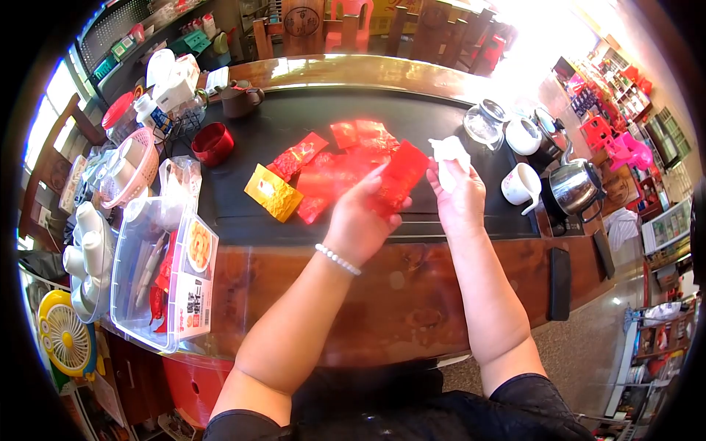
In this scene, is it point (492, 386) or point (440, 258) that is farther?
point (440, 258)

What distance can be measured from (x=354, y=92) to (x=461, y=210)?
0.945 m

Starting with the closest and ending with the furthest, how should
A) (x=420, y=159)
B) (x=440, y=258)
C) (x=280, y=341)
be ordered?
(x=280, y=341) < (x=420, y=159) < (x=440, y=258)

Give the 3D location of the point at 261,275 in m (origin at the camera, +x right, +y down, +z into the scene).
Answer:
(-0.158, 0.064, 0.319)

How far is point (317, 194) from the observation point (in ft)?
1.161

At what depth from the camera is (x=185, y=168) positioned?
32.7 centimetres

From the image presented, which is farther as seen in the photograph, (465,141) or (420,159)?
(465,141)

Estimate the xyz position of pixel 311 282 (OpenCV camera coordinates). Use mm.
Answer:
(-64, 59, 260)

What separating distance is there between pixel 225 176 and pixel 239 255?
6.52 inches

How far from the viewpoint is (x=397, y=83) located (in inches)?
146.03

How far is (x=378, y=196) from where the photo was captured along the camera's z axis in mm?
301

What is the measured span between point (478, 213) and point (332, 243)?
0.198 m

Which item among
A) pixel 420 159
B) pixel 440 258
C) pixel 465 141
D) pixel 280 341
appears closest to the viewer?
pixel 280 341

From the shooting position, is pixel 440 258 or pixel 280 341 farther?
pixel 440 258

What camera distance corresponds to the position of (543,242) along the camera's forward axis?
389mm

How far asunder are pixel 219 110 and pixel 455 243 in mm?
647

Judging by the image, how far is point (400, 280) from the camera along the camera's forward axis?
1.087 feet

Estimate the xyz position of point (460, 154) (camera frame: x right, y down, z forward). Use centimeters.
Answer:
(13.7, -11.3, 28.9)

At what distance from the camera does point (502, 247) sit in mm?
374

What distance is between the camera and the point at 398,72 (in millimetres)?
3549

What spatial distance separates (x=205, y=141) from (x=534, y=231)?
0.743 metres

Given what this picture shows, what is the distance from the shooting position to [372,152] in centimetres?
37.6

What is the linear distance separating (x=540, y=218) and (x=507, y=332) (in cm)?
31.9
